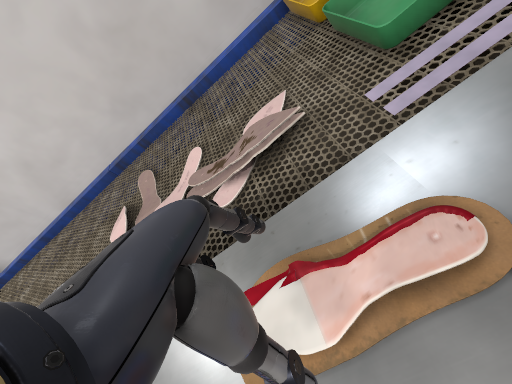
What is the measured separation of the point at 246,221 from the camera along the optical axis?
0.597ft

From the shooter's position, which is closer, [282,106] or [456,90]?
[456,90]

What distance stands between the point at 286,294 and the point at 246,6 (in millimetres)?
760

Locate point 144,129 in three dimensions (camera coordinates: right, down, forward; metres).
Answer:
(-0.382, -0.214, 0.834)

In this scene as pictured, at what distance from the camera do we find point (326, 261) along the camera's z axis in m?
0.240

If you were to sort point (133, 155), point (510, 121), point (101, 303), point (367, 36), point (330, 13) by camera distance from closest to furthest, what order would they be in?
point (101, 303) < point (510, 121) < point (367, 36) < point (330, 13) < point (133, 155)

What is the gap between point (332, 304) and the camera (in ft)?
0.727

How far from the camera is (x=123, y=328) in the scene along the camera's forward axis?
0.066 meters

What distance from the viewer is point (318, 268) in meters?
0.243

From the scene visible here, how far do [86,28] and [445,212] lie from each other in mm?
844

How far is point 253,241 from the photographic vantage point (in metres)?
0.328

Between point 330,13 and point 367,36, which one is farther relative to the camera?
point 330,13

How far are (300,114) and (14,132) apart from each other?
0.878 m

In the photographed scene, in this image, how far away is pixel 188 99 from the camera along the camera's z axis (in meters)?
0.709

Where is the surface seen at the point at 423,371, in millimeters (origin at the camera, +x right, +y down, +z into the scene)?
(121, 130, 176)

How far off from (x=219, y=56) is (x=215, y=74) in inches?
1.96

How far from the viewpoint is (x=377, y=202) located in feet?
0.834

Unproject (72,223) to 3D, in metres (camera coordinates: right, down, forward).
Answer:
(-0.650, 0.112, 0.862)

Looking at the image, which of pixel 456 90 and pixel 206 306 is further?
pixel 456 90

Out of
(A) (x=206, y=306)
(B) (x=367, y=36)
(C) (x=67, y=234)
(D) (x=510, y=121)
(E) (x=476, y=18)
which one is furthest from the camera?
(C) (x=67, y=234)

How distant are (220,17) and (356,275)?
2.475 ft

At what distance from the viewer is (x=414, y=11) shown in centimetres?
31.4

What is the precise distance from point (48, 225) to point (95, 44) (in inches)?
26.74
